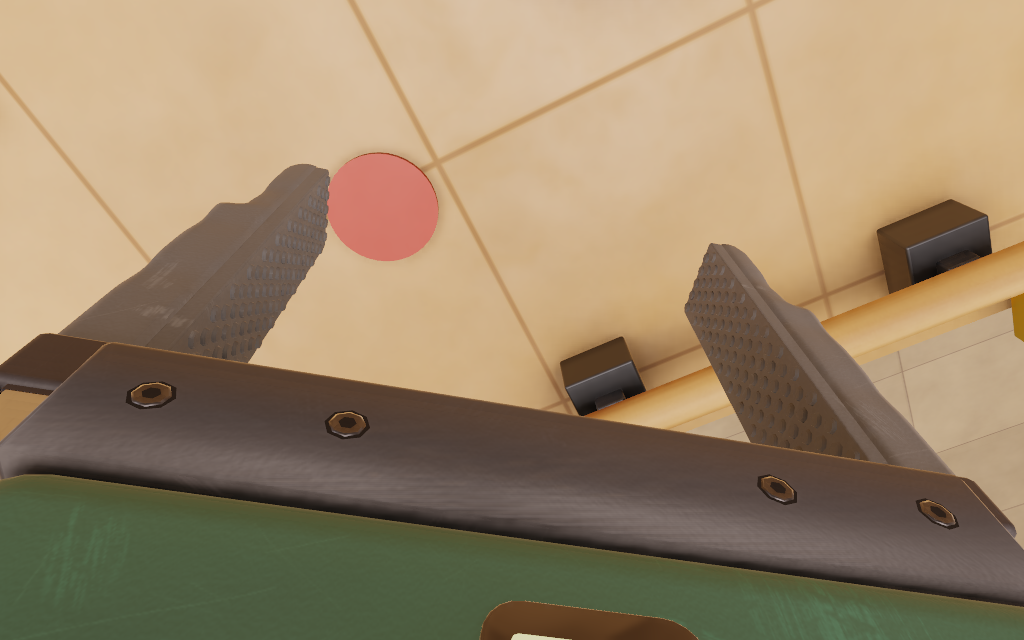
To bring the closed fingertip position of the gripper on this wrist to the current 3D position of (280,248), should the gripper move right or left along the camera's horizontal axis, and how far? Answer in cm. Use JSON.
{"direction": "left", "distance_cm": 5.3}

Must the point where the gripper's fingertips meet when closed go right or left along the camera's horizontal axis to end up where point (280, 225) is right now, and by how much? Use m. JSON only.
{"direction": "left", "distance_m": 0.052}

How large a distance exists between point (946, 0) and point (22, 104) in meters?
0.533

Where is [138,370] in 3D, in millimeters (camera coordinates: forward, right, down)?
(69, -42, 6)

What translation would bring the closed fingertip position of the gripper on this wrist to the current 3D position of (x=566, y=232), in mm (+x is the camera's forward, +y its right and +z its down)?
(224, 34, -35)

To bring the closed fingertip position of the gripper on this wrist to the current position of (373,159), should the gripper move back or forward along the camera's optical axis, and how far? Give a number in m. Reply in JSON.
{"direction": "forward", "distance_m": 0.194}

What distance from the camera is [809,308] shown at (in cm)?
44.1

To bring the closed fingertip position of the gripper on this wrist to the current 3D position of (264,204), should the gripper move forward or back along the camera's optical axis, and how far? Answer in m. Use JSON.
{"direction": "back", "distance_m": 0.044}

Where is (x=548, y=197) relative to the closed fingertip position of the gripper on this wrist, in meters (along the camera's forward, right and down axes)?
(0.213, 0.022, -0.056)

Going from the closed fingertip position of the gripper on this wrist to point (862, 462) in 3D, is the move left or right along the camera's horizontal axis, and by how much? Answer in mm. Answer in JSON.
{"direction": "right", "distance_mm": 45}

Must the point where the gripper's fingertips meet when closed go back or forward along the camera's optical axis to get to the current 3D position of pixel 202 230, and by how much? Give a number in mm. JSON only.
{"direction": "back", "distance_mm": 60}

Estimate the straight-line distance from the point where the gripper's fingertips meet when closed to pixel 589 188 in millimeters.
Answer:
225

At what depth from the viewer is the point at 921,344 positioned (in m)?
1.465

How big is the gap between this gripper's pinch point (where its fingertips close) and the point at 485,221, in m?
0.223

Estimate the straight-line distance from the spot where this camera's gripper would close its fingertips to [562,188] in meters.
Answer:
0.221

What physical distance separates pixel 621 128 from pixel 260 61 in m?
0.214

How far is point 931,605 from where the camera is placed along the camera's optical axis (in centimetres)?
6.2

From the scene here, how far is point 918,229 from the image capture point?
1.291ft

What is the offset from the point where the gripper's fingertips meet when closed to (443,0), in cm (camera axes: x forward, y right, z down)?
(15.9, -3.9, -15.4)

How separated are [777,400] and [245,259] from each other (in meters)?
0.112
